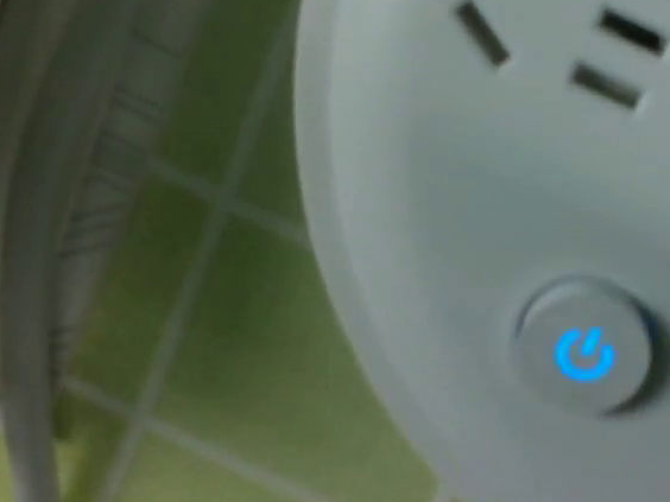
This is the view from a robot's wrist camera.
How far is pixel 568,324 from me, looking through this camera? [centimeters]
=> approximately 11.7 cm
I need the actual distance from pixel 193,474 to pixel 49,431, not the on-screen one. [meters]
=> approximately 0.022 m
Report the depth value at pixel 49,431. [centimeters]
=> approximately 17.5 cm
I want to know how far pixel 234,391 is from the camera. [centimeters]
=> approximately 17.0 cm
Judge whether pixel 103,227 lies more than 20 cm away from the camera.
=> no
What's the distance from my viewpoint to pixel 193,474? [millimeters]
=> approximately 177 mm
